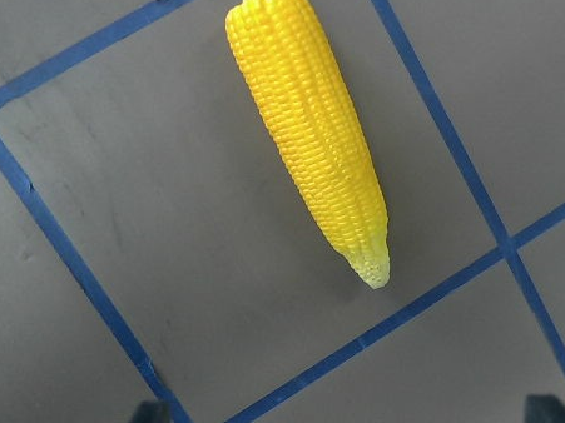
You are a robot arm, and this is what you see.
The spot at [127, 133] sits 34 centimetres from the camera.
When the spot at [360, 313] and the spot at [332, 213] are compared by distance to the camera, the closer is the spot at [332, 213].
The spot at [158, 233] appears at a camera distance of 35 centimetres.
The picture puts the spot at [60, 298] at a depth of 35 centimetres.
